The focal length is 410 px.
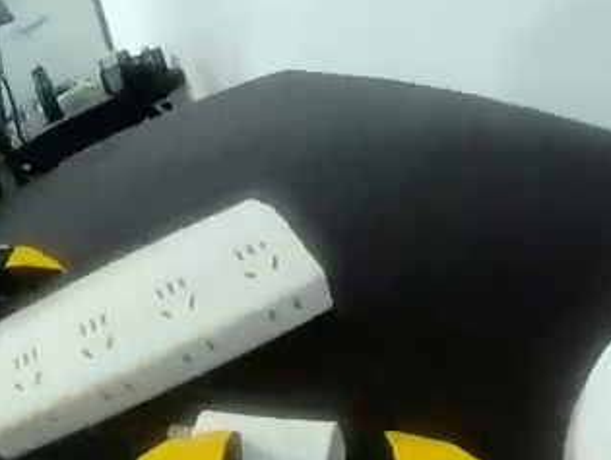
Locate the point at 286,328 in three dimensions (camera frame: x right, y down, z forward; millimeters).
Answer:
(-10, 49, 199)

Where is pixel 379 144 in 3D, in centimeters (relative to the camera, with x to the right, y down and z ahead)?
(6.9, -8.0, 37.4)

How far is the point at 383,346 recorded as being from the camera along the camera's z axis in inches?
7.05

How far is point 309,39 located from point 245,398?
67.6cm

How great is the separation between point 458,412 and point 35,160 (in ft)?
4.667

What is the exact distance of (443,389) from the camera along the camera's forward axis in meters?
0.153

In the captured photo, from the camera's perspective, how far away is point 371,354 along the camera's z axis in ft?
0.581

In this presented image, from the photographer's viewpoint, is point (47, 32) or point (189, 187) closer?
point (189, 187)

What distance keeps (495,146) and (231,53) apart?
84.0 cm

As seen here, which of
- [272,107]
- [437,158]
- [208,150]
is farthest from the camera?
[272,107]

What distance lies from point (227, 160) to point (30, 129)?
130.3 centimetres

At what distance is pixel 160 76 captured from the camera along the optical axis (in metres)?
1.326

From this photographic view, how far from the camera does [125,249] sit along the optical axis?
0.308 m

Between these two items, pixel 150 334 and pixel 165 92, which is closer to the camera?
pixel 150 334

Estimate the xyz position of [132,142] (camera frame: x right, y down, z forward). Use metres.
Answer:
(-0.270, -0.139, 0.595)

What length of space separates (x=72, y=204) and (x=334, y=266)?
357mm

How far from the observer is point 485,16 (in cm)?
39.2

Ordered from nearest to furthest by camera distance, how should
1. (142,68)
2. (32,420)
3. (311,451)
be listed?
(311,451)
(32,420)
(142,68)

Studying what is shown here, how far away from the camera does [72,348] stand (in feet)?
0.574

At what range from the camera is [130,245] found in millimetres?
310

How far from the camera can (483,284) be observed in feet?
0.646

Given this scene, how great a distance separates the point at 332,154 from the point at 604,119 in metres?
0.289

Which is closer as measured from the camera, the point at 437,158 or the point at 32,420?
the point at 32,420
